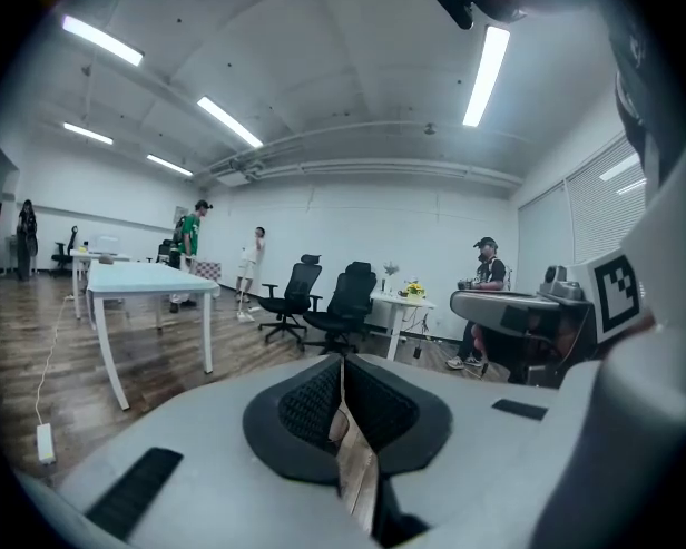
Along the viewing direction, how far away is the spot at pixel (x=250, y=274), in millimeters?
3426 mm
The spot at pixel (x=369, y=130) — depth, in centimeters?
230.9 cm
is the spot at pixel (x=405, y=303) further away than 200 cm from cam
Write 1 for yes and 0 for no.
0
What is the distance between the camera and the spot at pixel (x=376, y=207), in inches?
110.9 in
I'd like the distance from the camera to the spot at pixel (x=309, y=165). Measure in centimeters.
263.0 cm
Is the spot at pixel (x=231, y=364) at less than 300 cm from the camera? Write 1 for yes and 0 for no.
1
